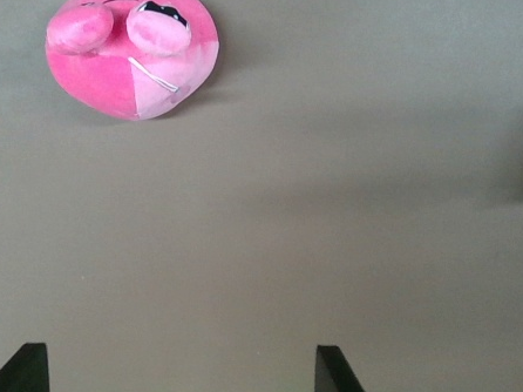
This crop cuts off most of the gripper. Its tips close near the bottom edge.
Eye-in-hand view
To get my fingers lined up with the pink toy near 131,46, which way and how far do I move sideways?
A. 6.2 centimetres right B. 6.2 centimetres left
B.
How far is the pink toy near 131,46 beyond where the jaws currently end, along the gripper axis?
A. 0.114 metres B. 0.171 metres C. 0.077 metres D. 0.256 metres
D.
